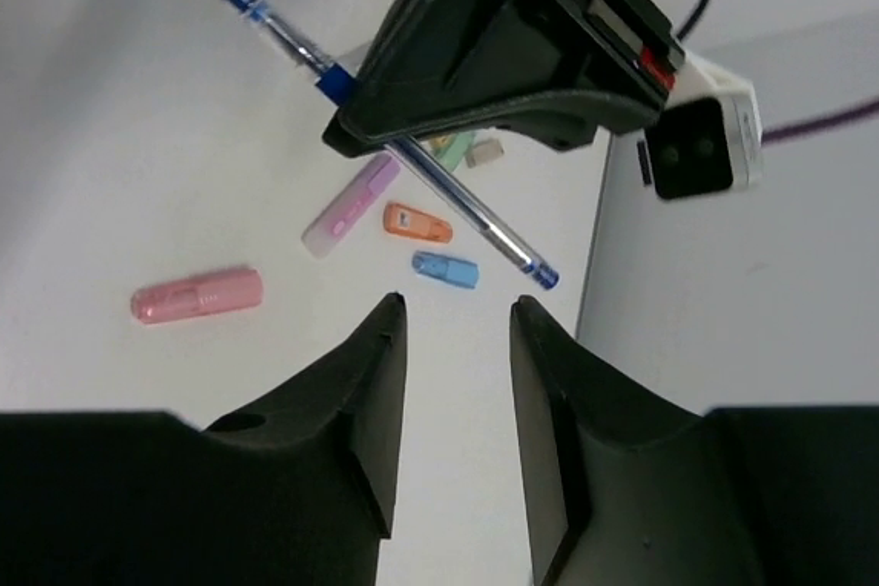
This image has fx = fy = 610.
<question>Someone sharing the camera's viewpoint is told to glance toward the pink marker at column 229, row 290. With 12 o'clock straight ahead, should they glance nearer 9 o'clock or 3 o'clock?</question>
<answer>9 o'clock</answer>
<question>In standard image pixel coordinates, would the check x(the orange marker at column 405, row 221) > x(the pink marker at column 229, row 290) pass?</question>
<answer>yes</answer>
